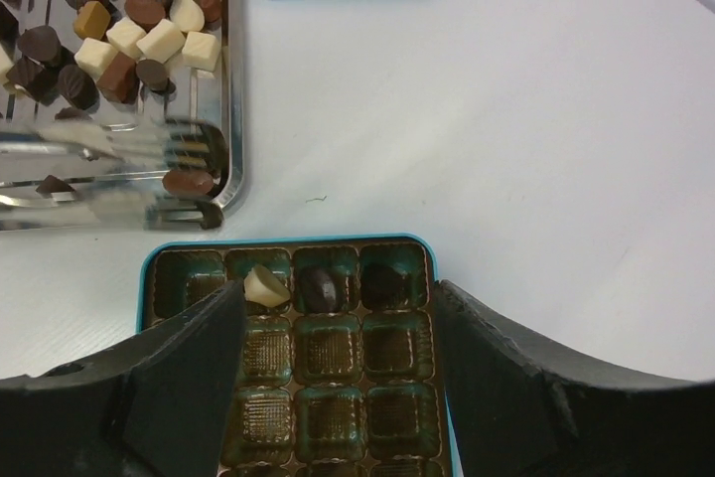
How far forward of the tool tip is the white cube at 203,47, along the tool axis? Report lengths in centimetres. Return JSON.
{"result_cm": 26.4}

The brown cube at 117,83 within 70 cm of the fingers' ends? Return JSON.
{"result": true}

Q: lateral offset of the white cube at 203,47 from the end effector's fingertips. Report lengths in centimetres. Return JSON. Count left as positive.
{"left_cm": 11.4}

